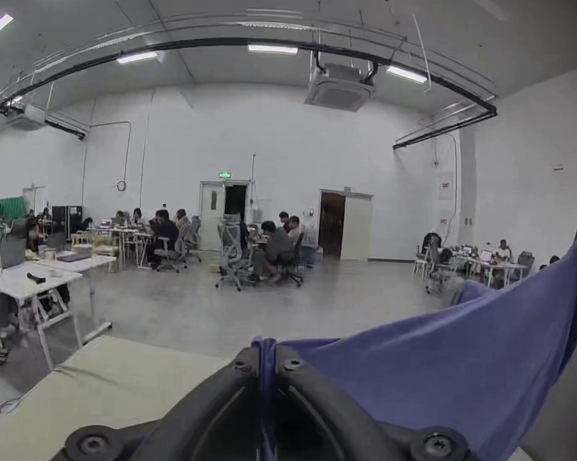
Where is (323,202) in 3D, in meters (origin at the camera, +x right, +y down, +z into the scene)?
(1.043, -0.849, 7.155)

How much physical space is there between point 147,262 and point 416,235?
7909 millimetres

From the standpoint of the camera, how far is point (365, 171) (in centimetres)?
711.7

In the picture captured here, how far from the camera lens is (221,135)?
655.1cm

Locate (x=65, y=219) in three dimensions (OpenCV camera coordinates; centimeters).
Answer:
(-695.3, -47.9, 531.5)

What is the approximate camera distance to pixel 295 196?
6.932 m

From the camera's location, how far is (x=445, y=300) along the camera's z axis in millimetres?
1133

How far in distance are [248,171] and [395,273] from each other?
16.406ft

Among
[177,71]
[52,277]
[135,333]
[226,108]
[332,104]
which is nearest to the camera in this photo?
[52,277]

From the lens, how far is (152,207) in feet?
21.148

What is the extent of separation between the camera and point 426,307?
3532 millimetres

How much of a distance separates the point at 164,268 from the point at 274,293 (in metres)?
2.360

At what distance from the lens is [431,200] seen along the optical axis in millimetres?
7455

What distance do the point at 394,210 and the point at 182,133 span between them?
7041 mm

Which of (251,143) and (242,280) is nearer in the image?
(242,280)

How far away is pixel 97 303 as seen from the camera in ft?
7.533

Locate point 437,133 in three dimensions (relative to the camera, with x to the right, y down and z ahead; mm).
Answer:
(3806, -2462, 5049)

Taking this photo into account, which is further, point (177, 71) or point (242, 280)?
point (177, 71)

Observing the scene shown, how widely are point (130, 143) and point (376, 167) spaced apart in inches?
308.24

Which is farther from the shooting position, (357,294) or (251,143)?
(251,143)

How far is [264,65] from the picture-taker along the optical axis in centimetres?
555.1

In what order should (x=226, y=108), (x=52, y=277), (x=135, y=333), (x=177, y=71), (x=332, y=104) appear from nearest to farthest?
1. (x=52, y=277)
2. (x=135, y=333)
3. (x=332, y=104)
4. (x=177, y=71)
5. (x=226, y=108)

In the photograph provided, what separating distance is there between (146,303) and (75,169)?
281.83 inches
